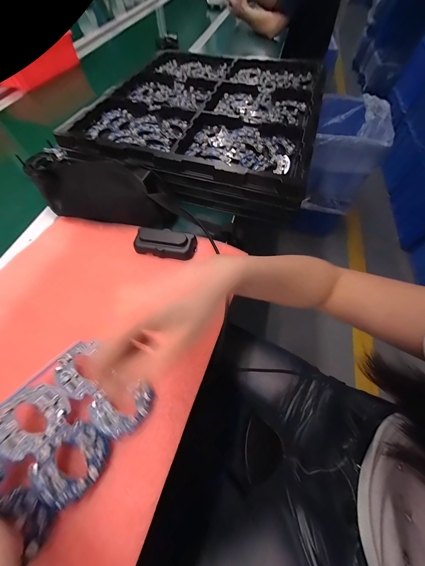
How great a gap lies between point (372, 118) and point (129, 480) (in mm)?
1546

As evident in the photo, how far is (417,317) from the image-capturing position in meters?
0.212

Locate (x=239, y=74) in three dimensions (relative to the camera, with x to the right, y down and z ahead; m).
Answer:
(0.077, -0.585, 0.588)

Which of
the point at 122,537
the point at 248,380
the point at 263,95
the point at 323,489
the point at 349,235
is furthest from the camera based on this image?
the point at 349,235

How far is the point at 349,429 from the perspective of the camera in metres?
0.340

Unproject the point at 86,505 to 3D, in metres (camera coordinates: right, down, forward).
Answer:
(-0.132, 0.235, 0.221)

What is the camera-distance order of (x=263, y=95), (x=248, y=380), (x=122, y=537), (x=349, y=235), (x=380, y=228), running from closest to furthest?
(x=122, y=537), (x=248, y=380), (x=263, y=95), (x=349, y=235), (x=380, y=228)

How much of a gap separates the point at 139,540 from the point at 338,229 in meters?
1.398

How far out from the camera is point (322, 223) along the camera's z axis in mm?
1171

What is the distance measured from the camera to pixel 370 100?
1.053 meters

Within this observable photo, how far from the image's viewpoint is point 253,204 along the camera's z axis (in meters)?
0.406

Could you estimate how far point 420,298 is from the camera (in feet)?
0.699

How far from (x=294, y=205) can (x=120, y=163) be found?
0.321 metres

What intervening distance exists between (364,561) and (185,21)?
7.684 ft

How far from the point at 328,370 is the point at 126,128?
3.356 feet

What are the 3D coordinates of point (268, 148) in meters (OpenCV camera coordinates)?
(0.114, -0.277, 0.431)

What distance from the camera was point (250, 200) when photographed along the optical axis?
40.1 centimetres

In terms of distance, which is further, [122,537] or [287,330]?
[287,330]

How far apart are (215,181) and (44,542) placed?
0.509 metres

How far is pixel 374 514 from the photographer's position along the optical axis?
262mm

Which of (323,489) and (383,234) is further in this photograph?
(383,234)

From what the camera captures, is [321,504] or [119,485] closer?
[119,485]

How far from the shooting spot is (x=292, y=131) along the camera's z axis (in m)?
0.427
